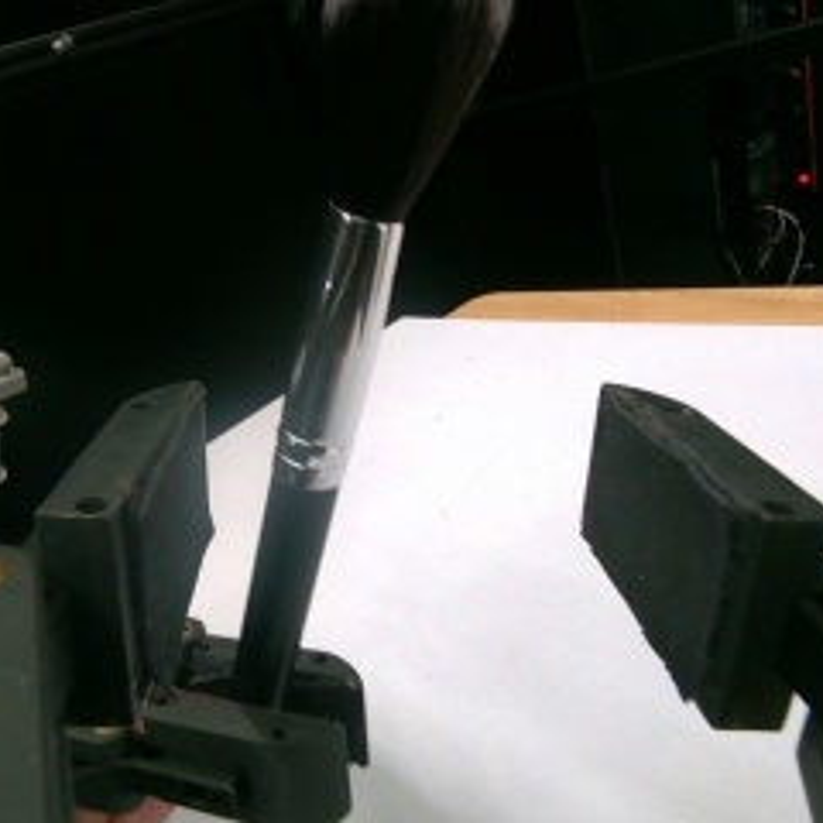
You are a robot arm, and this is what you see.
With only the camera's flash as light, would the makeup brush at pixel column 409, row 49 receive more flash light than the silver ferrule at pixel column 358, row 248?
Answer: yes
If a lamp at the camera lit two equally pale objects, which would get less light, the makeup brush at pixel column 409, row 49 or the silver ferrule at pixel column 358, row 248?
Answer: the silver ferrule
